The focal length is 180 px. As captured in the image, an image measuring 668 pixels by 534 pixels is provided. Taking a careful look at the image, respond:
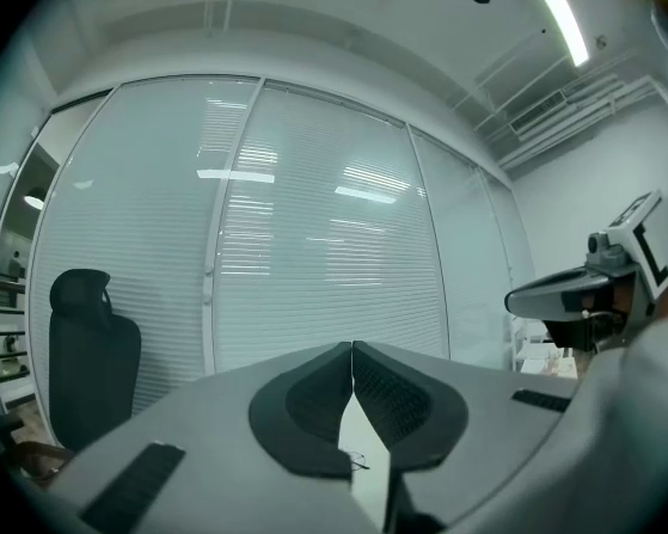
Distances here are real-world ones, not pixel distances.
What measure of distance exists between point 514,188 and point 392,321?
3395 millimetres

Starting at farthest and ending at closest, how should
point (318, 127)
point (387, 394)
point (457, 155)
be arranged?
point (457, 155) → point (318, 127) → point (387, 394)

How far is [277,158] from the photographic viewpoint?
74.7 cm

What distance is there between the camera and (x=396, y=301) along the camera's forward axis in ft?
2.62

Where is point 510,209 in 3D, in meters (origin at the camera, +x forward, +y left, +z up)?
(1.715, -2.388, 0.775)

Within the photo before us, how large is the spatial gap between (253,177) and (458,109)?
316.1cm

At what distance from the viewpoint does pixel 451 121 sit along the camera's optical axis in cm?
161.4

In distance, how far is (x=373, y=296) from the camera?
2.511 feet

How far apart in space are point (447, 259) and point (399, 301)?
47.2 cm

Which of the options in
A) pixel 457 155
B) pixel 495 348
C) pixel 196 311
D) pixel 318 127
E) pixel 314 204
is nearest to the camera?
pixel 196 311

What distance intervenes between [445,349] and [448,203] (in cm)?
99.9

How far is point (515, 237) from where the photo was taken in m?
1.57

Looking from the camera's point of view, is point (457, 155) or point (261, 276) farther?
point (457, 155)

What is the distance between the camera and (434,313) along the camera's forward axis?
86.3 cm

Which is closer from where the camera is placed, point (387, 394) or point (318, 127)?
point (387, 394)

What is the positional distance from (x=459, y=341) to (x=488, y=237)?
3.329 ft

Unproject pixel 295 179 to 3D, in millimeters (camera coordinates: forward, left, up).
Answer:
(754, 176, 388)

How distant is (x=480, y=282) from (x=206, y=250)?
162.0cm

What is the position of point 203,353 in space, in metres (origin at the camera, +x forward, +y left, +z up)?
(0.510, 0.437, -0.286)

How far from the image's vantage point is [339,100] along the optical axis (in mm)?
997

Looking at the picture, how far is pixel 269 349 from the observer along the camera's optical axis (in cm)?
59.4

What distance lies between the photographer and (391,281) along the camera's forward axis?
81.2 cm
